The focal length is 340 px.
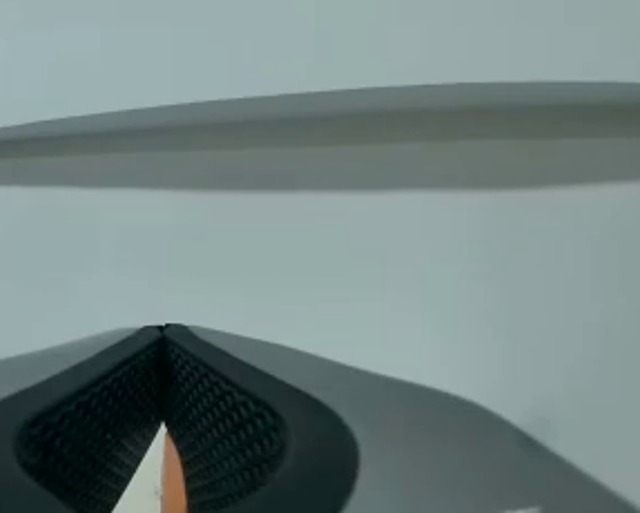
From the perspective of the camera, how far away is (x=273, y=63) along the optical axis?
51.1cm

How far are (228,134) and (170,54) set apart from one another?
8.58 inches

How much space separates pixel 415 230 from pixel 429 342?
211mm

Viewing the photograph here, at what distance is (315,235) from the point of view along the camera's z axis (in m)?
0.693

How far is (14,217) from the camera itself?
72.2 centimetres

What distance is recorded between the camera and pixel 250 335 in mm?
716

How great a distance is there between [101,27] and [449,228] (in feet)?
2.776

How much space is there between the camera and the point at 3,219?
72.4 centimetres

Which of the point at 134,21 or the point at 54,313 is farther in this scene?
the point at 54,313

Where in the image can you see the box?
(168, 491)

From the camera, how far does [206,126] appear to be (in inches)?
26.74

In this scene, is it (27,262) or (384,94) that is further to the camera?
(27,262)

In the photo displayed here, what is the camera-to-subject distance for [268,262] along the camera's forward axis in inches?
27.61

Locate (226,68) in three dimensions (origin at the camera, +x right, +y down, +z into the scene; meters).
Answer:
(-0.144, -0.326, 0.514)

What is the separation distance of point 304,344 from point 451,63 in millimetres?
565

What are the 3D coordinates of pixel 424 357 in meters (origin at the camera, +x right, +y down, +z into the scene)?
(0.205, 0.195, 0.707)

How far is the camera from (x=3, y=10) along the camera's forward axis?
51.6cm
